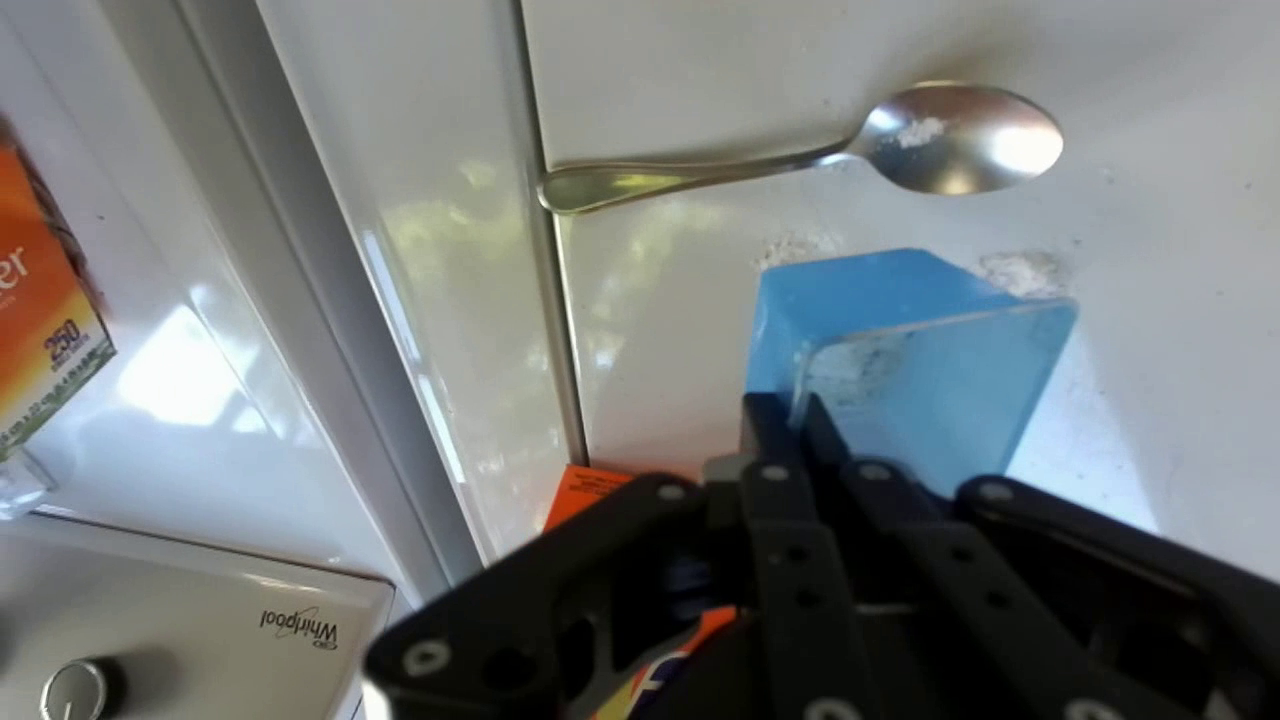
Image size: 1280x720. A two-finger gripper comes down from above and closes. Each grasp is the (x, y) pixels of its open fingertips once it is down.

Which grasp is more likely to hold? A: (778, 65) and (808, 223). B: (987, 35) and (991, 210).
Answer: B

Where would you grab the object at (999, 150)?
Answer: [[968, 214], [976, 37]]

